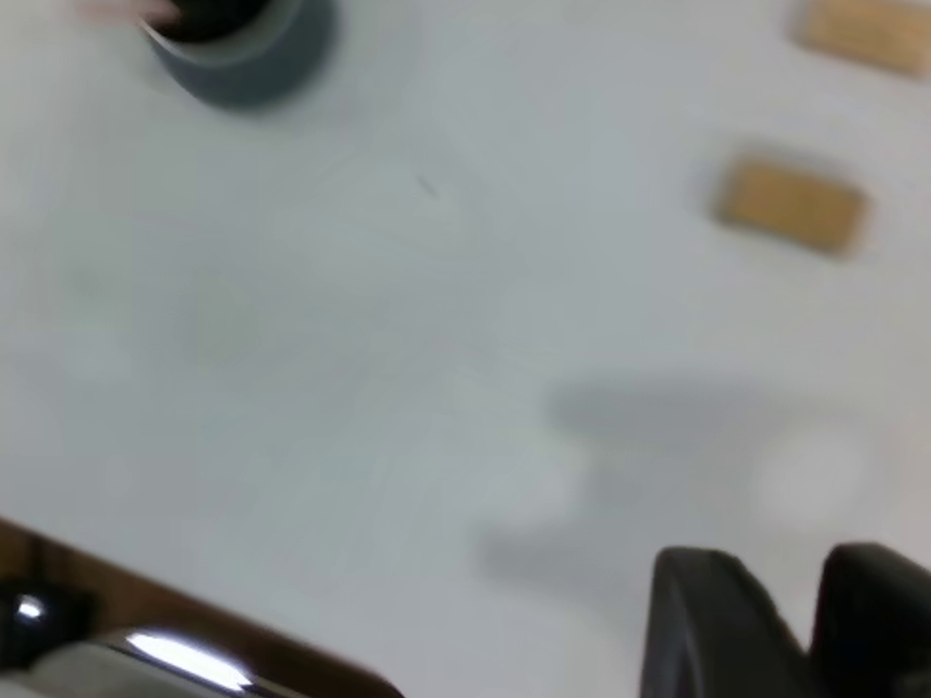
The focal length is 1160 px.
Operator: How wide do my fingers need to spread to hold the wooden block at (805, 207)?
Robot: 3.1 centimetres
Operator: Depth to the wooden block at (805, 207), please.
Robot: 55.1 centimetres
